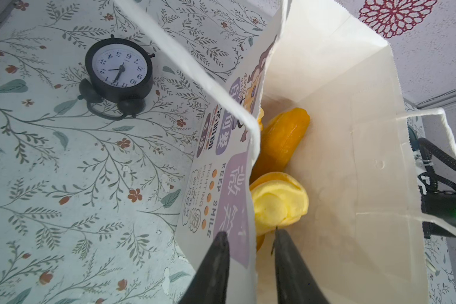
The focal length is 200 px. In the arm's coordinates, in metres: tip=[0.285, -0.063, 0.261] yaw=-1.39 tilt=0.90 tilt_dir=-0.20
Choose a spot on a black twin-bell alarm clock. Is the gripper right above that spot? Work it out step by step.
Black twin-bell alarm clock: at (119, 74)
Where the gripper would land: (252, 242)
Error right in the image ≈ -0.118 m
Error up in the image ≈ 0.194 m
Image right, in the arm's axes = (cos(yaw), sin(yaw)) = (cos(-1.39), sin(-1.39)) = (0.180, -0.984)
Image up, in the arm's axes = (-sin(yaw), cos(yaw)) = (0.984, 0.180)
Move = error right · image right + error up · image up = -0.118 · (0.180, -0.984) + 0.194 · (0.984, 0.180) = (0.170, 0.151) m
New position = tip + move = (0.285, -0.063) + (0.170, 0.151) = (0.455, 0.088) m
Length of the move = √(0.170² + 0.151²) = 0.227 m
Lined up (within 0.02 m)? 0.227 ≥ 0.02, so no
